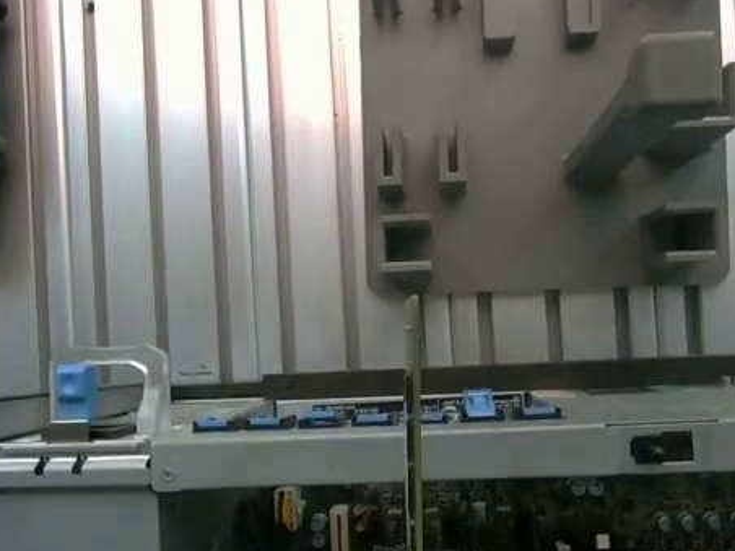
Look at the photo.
Depth check: is the spot at pixel (x=178, y=122) in front of the spot at pixel (x=165, y=481) from the camera's point of view?
nope
How far off is the grey fixture tray @ (x=542, y=127) from whoever took this picture? I need it in m.
0.381 m
how far is it the grey fixture tray @ (x=542, y=127) to the spot at pixel (x=178, y=122)
I need it in m.
0.222 m
Estimate the distance that separates the spot at pixel (x=503, y=337) and the spot at pixel (x=683, y=270). I need it in m.
0.109 m
Is the spot at pixel (x=132, y=163) or the spot at pixel (x=721, y=535) the nearer one?
the spot at pixel (x=721, y=535)
How far is the spot at pixel (x=503, y=337) from where the picture was taken? I need it in m.
0.376 m
